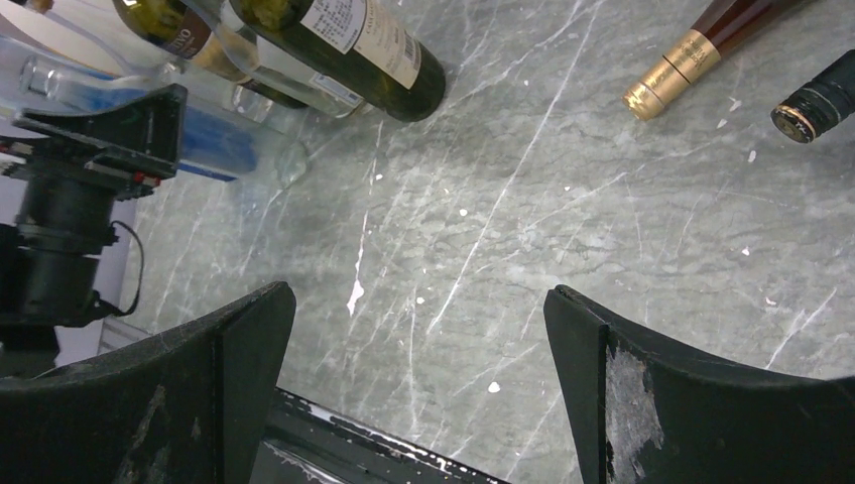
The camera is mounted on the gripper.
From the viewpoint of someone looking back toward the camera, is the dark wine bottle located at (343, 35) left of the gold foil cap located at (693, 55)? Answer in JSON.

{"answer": "no"}

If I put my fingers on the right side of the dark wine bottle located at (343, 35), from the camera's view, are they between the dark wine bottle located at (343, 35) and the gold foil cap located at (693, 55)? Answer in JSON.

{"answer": "yes"}

